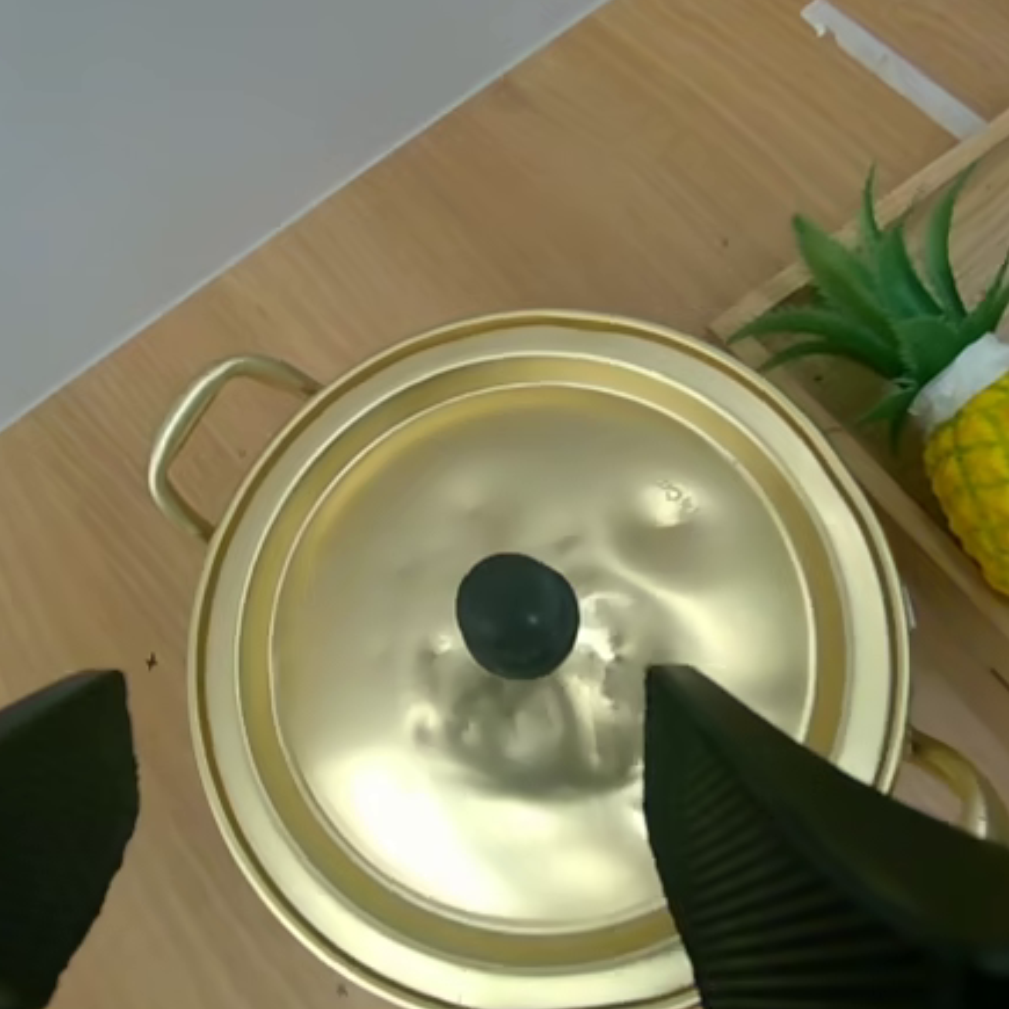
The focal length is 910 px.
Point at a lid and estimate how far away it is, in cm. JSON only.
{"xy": [432, 812], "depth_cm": 20.7}
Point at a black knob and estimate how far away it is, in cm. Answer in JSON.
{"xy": [516, 604], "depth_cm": 18.8}
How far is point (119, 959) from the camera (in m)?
0.276
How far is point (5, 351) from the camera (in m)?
0.316
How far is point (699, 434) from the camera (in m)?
0.226
